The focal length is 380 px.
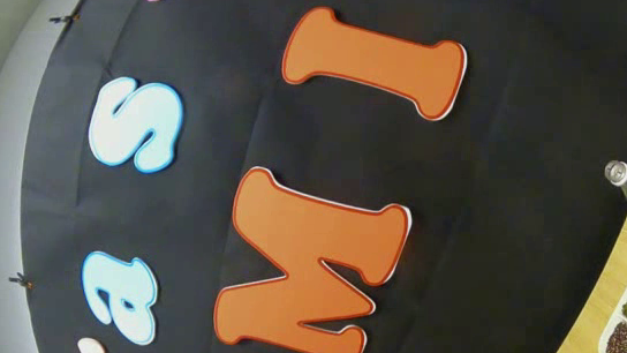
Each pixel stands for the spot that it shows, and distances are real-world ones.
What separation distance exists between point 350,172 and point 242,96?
0.233 meters

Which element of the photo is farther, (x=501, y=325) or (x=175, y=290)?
(x=175, y=290)

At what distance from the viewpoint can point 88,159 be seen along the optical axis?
0.674 m

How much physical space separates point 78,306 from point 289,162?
0.652 metres

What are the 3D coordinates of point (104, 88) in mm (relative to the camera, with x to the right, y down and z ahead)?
(-427, -235, 655)

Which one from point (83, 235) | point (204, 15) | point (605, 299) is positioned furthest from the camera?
point (83, 235)

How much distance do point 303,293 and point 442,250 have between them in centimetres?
25.2

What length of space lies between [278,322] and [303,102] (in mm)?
439

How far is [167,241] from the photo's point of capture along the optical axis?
2.131 ft

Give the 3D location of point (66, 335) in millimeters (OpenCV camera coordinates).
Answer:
(-685, 405, 737)

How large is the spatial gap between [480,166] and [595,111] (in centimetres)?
25.0

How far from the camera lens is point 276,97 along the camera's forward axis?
593mm

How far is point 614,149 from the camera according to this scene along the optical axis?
1.596 ft

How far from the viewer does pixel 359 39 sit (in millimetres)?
562

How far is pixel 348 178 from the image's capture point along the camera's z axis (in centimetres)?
58.2

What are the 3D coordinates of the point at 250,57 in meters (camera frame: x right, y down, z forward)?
(-0.110, -0.236, 0.597)

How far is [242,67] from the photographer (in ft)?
1.970

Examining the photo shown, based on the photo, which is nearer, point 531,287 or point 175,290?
point 531,287

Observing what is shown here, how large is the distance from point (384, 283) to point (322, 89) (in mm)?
376

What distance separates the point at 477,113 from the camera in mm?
536

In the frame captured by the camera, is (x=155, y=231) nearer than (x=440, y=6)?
No

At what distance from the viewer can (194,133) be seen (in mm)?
623

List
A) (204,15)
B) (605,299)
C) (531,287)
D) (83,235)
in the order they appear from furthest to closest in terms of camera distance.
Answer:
(83,235), (204,15), (531,287), (605,299)
